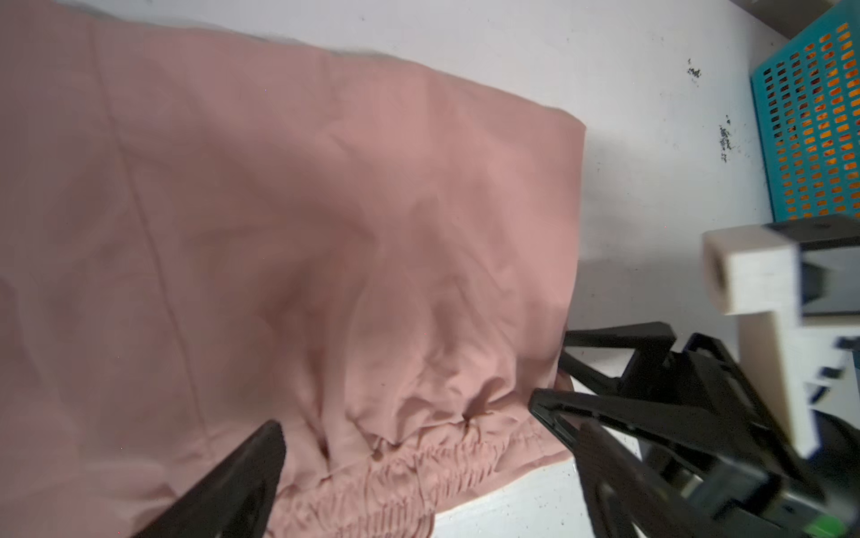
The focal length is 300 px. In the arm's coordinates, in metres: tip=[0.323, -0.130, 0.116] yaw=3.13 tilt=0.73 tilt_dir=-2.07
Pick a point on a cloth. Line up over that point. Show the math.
Cloth: pixel (291, 225)
Going straight down, the gripper lands at: (368, 384)
Gap right in the picture ≈ -0.044 m
Gap up in the picture ≈ 0.081 m
Picture right, in the arm's axes = (cos(yaw), sin(yaw)) = (cos(3.13), sin(3.13)) = (-1.000, 0.012)
Picture up, in the arm's axes = (-sin(yaw), cos(yaw)) = (-0.012, -1.000)
Move = gap right · picture right + gap up · picture up = -0.044 · (-1.000, 0.012) + 0.081 · (-0.012, -1.000) = (0.043, -0.082) m
Target = tip + move = (0.323, -0.130) + (0.043, -0.082) = (0.366, -0.212) m
Length of the move = √(0.043² + (-0.082)²) = 0.093 m
Lined up before the move (within 0.02 m)? 0.093 ≥ 0.02, so no
